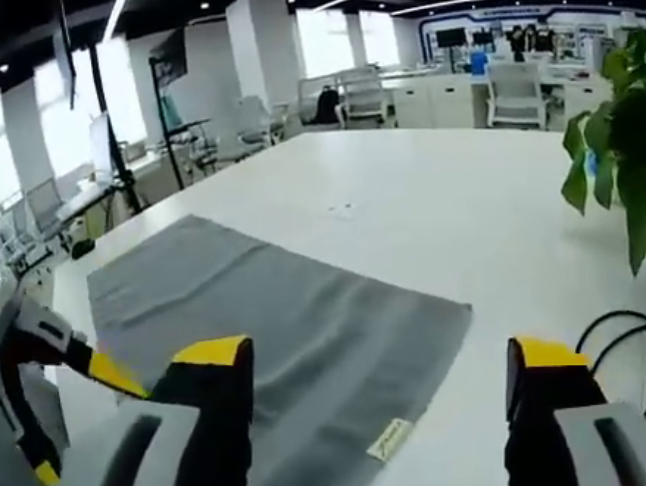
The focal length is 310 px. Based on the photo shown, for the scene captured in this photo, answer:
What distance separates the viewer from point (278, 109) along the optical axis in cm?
384.6

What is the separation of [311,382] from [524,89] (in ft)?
8.616

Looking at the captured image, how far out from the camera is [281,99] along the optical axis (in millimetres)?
4321

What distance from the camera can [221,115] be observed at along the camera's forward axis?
468.2cm

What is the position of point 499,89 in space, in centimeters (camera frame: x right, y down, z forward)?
(143.6, -125.3, 203.9)

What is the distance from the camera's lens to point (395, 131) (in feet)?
3.366

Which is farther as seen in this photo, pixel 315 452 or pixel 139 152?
pixel 139 152

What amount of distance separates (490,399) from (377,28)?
6.865 meters

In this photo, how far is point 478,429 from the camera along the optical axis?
7.47 inches

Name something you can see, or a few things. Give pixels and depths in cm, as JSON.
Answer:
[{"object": "towel", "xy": [281, 324], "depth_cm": 35.9}]

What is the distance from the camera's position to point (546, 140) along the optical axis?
0.637 meters

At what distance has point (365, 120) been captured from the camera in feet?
9.451

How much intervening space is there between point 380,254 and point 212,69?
520.9 cm

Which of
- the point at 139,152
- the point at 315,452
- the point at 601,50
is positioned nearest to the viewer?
the point at 315,452

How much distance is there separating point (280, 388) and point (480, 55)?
11.749ft

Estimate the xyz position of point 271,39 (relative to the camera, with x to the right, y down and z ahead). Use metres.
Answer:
(-0.882, -2.982, 3.901)

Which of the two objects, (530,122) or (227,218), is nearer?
(227,218)

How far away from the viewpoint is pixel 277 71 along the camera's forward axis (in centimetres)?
414.1
